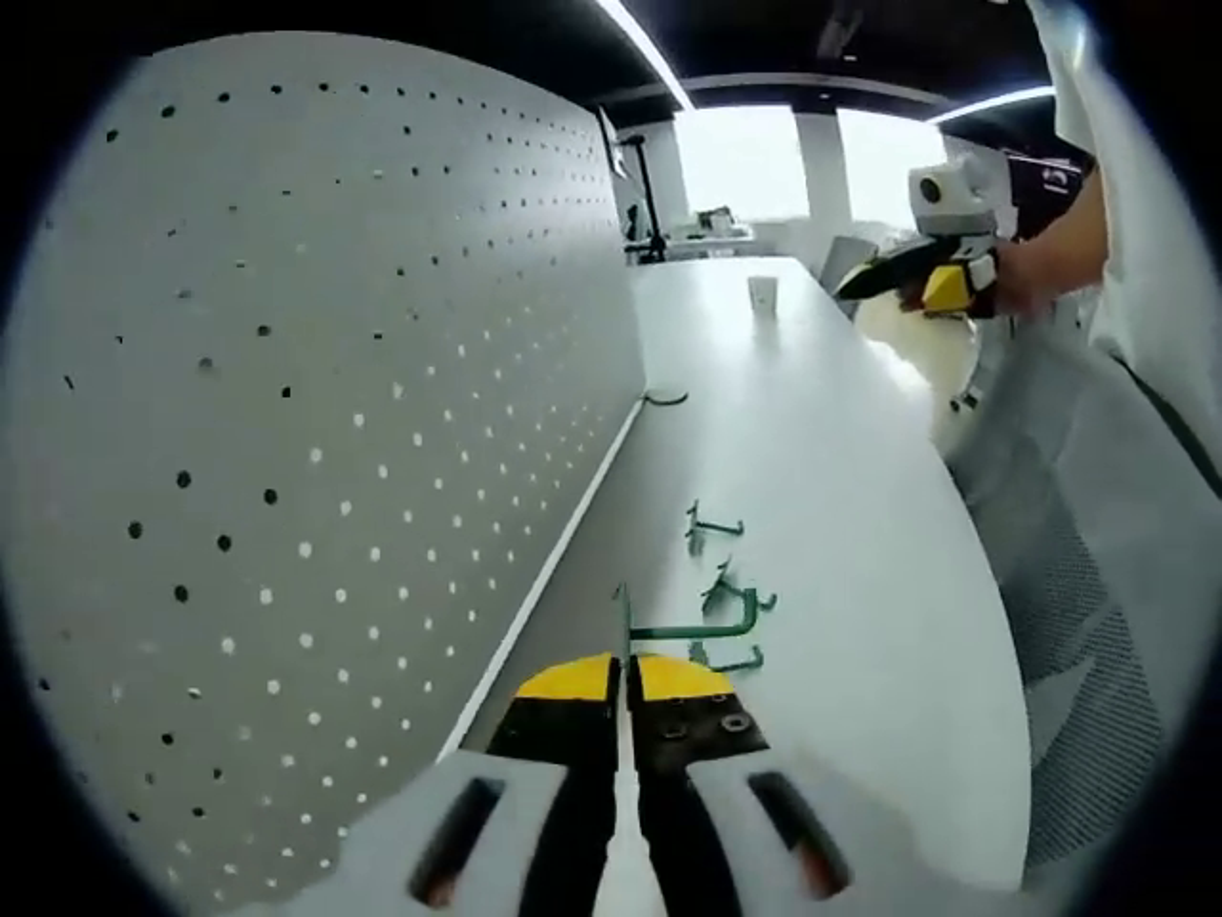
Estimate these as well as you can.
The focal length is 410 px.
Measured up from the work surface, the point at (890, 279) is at seventeen centimetres.
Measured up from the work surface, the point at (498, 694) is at zero centimetres.
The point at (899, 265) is nineteen centimetres above the work surface.
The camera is twenty-three centimetres above the work surface.
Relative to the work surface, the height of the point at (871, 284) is seventeen centimetres.
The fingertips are twelve centimetres off the work surface.
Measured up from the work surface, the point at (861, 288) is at seventeen centimetres.
